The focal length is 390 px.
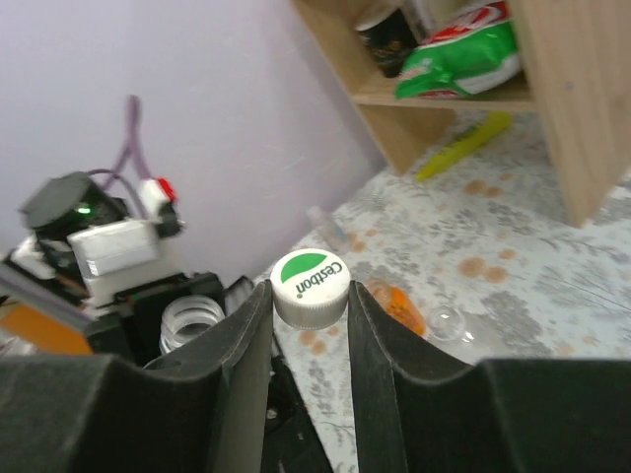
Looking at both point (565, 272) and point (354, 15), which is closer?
point (565, 272)

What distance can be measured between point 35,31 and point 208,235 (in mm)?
456

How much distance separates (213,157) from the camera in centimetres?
79.1

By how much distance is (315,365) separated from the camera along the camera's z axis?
2.113 feet

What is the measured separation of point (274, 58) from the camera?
0.75 meters

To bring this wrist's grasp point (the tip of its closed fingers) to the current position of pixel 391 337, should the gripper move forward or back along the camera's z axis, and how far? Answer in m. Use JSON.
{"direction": "back", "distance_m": 0.059}

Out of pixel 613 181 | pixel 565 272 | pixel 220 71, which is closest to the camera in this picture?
pixel 565 272

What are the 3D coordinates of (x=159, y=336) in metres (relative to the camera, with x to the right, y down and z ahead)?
(-0.108, 0.066, 0.266)

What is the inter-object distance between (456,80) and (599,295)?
1.019 feet

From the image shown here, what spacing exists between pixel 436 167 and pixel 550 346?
16.61 inches

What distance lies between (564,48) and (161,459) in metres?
0.51

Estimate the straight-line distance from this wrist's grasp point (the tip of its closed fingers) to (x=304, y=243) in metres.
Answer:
0.75

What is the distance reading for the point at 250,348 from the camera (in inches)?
3.45

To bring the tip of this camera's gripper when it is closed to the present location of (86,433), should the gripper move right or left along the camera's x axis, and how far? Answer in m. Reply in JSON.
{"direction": "left", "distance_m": 0.017}

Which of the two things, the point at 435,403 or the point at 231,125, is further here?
the point at 231,125

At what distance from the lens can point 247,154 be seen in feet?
2.67

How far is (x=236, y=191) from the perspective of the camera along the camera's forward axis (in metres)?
0.84

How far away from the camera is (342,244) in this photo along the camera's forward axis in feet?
2.56

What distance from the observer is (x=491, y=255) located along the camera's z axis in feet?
1.93

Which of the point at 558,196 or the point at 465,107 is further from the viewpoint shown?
the point at 558,196

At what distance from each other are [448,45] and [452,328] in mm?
310

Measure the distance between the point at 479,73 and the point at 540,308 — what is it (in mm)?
302

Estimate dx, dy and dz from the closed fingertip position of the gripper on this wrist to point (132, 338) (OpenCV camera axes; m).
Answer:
(-0.122, 0.046, 0.109)

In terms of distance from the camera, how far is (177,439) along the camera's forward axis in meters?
0.05

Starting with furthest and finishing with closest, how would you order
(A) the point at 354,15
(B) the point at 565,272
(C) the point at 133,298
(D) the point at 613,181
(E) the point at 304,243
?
(E) the point at 304,243
(A) the point at 354,15
(D) the point at 613,181
(B) the point at 565,272
(C) the point at 133,298

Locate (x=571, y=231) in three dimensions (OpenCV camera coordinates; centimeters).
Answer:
(35.9, -1.4, 53.9)

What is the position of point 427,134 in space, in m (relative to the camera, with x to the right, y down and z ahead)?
(0.245, -0.234, 0.849)
